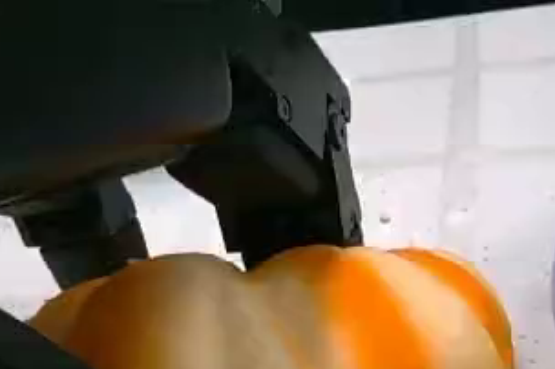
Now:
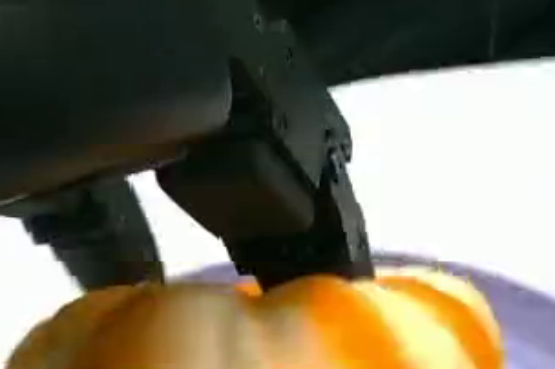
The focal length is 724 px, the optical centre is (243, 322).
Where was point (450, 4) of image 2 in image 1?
out of view
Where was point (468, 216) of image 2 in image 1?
out of view
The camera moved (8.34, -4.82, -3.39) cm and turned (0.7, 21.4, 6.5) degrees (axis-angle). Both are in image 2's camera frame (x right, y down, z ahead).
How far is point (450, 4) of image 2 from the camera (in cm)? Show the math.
In image 1: out of view, so can't triangulate
Depth by eye ~ 65.6 cm
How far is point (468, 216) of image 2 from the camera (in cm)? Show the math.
In image 1: out of view, so can't triangulate
Depth by eye ~ 33.9 cm
